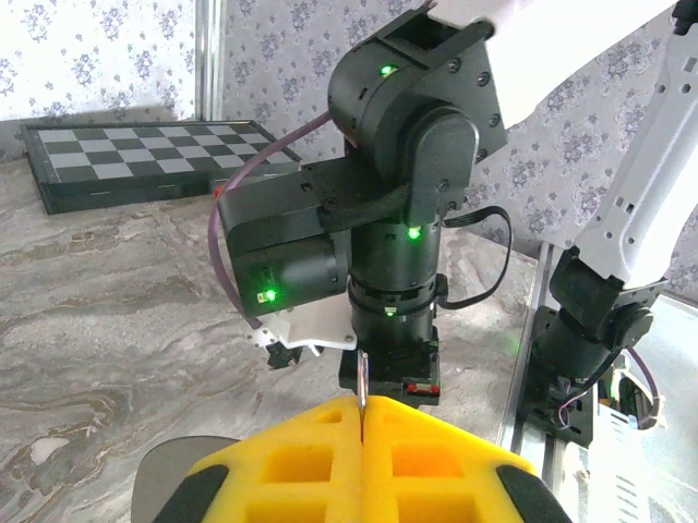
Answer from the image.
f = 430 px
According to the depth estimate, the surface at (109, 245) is 485mm from the camera.
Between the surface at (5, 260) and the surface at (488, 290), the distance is 557mm.
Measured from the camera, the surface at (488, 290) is 578mm away.
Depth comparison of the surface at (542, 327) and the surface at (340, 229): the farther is the surface at (542, 327).
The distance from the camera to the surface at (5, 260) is 431mm.
